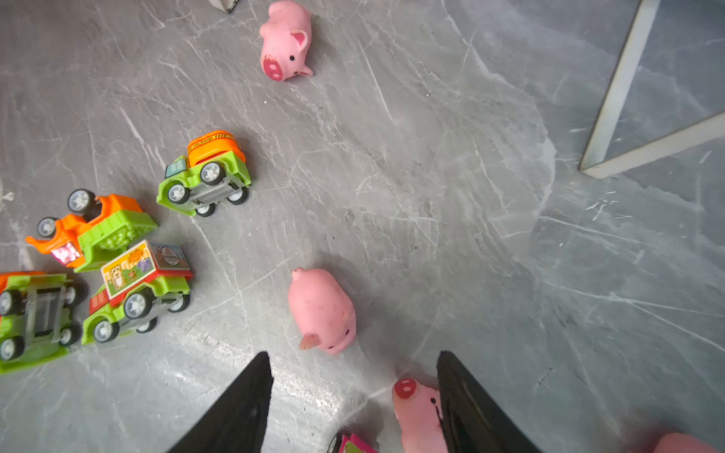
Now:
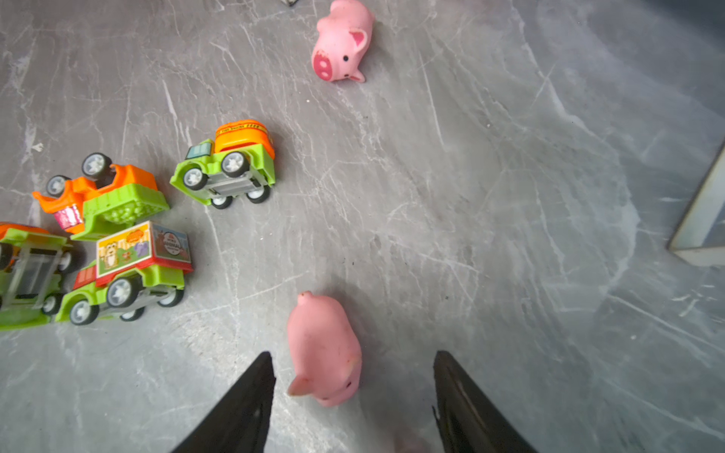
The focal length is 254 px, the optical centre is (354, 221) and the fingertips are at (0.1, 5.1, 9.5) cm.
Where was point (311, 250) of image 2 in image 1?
[295, 234]
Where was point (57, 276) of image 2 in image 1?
[66, 310]
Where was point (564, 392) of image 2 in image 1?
[516, 298]
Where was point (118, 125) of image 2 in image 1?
[87, 160]
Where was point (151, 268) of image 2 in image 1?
[158, 280]
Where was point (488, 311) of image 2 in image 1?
[450, 250]
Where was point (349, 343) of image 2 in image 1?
[341, 300]
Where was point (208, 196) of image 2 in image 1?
[192, 207]
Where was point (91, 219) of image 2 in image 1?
[89, 250]
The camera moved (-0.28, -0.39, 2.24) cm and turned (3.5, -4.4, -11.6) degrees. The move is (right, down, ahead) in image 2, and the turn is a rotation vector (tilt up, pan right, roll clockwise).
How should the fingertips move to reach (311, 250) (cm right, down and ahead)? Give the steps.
Same point in image 1: (295, 234)
Lens distortion: small, but non-square pixels can throw off triangulation
Depth by eye ≈ 14.7 cm
Right of the camera = (x - centre x) · depth / focal length = (311 - 354) · 14.7 / 254 = -2.5 cm
Down from the camera = (y - centre y) · depth / focal length = (250 - 221) · 14.7 / 254 = 1.7 cm
Offset = (right, down, depth) - fingertips = (-2.5, 1.7, 14.7) - (0.1, 5.1, 9.5) = (-2.6, -3.4, 5.2) cm
Between the fingers? no
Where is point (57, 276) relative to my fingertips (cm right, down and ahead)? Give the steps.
Same point in image 1: (66, 310)
Lens distortion: small
Without the rotation = (66, 310) rotated by (-3.5, 4.4, 11.6) degrees = (91, 265)
Shift in x = 91 - 57 = 34 px
Pixels from centre = 91 - 354 = -263 px
Depth = (focal length · move right - pixels from centre · move ahead) / shift = (254 · (-0.28) - (-263) · 2.24) / 34 = (-71.12 - (-589.12)) / 34 = 518 / 34 = 15.2 cm
Right of the camera ≈ -17.8 cm
Down from the camera ≈ 3.1 cm
Offset = (right, down, depth) - fingertips = (-17.8, 3.1, 15.2) - (0.1, 5.1, 9.5) = (-17.9, -2.0, 5.7) cm
Between the fingers? no
